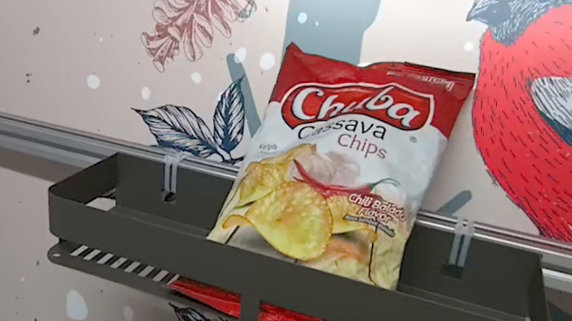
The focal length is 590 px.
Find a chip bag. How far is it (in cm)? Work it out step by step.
Location: (347, 145)
Edge pixels: (261, 126), (426, 189)
Span in pixels = sqrt((426 - 261)^2 + (189 - 126)^2) = 177 px
Real span ≈ 15.8 cm
Depth = focal length * real span / span in pixels = 590 * 15.8 / 177 = 52.7 cm
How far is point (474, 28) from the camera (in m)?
0.560
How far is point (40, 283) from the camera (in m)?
0.715
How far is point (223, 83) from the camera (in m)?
0.646
